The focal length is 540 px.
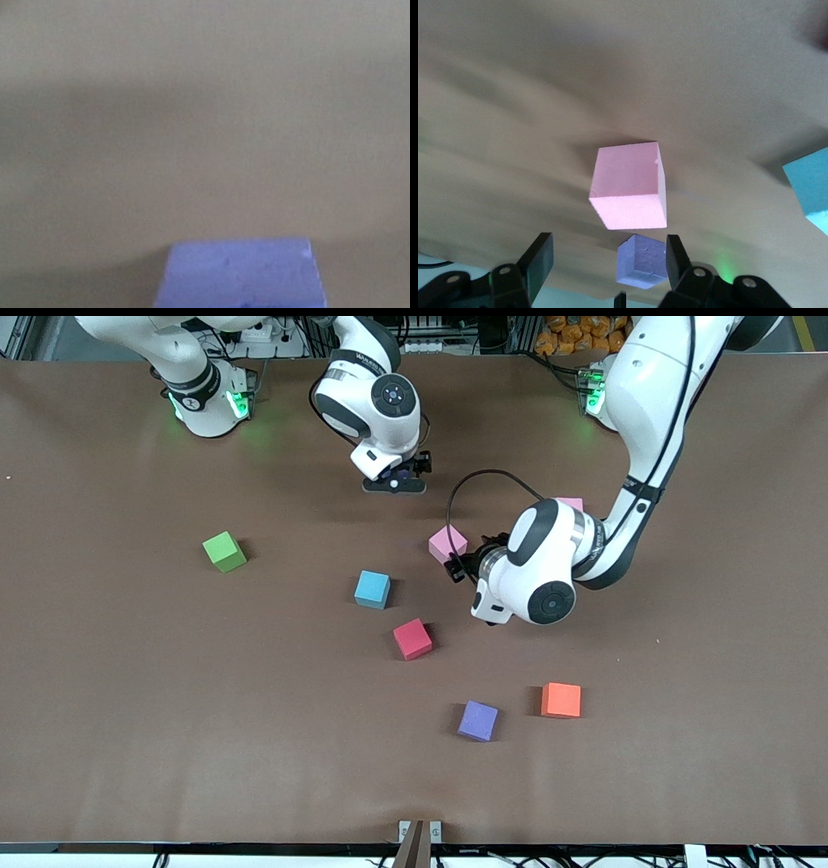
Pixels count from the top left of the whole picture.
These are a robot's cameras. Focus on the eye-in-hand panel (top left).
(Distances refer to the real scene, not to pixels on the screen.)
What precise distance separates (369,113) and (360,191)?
0.03 metres

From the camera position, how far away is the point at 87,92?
8.64 inches

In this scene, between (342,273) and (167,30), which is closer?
(167,30)

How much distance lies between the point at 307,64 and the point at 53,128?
10.4 cm

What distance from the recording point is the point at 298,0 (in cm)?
20.3

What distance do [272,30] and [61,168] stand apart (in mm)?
102

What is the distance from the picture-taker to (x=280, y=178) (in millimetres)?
226

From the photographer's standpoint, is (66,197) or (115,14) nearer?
(115,14)

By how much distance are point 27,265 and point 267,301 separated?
12.1 centimetres

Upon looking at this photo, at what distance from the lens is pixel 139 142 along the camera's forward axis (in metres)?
0.23

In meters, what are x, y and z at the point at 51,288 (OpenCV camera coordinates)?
(-0.068, 0.060, 0.249)

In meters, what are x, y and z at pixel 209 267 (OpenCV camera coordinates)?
(0.002, 0.044, 0.208)

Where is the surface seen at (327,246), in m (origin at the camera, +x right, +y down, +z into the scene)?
(0.055, 0.041, 0.235)

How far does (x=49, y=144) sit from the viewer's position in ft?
0.75

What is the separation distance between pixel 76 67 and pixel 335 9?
10.2 cm

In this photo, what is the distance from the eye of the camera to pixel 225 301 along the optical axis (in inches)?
6.98

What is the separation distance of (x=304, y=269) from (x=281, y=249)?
0.86 inches

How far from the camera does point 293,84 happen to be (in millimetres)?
213

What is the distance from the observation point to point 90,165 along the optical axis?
0.23m

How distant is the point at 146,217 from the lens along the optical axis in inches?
9.28

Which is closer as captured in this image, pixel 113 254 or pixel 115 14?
pixel 115 14
